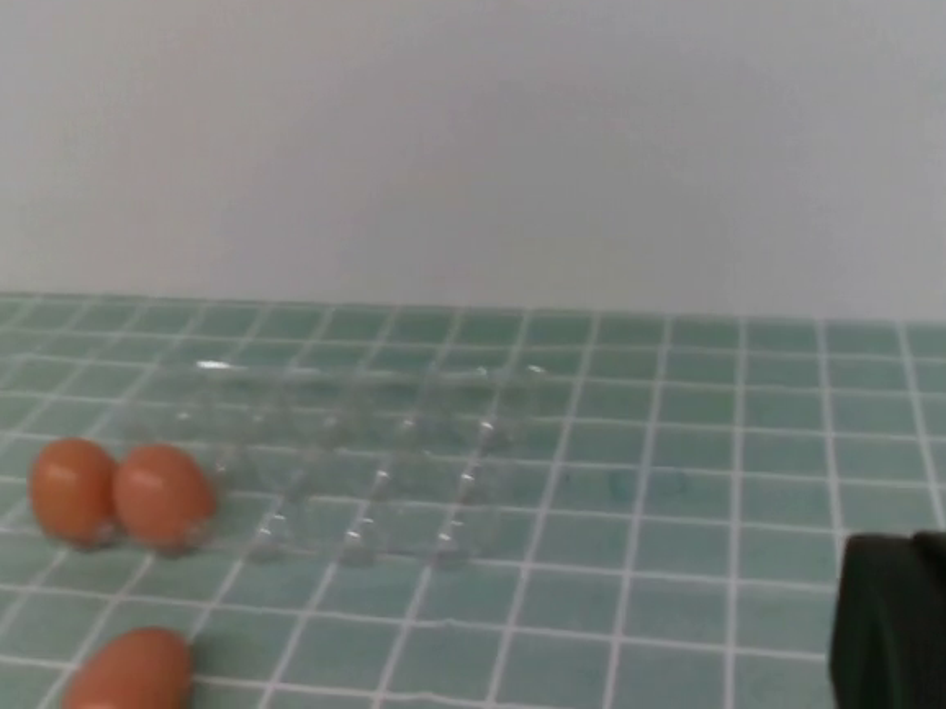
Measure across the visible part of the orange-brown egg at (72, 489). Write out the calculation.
Actual span ≈ 5.1 cm
Edges: (72, 438), (72, 542)
Apparent span = 542 − 438 = 104 px
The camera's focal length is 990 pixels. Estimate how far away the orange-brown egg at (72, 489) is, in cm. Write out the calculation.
Distance = focal length × actual span / apparent span = 990 × 5.1 / 104 = 48.5 cm
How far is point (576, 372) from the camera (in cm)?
61.4
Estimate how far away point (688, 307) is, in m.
0.660
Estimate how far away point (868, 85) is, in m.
0.557
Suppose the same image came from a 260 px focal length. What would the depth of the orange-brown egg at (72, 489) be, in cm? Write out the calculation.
Distance = focal length × actual span / apparent span = 260 × 5.1 / 104 = 12.8 cm
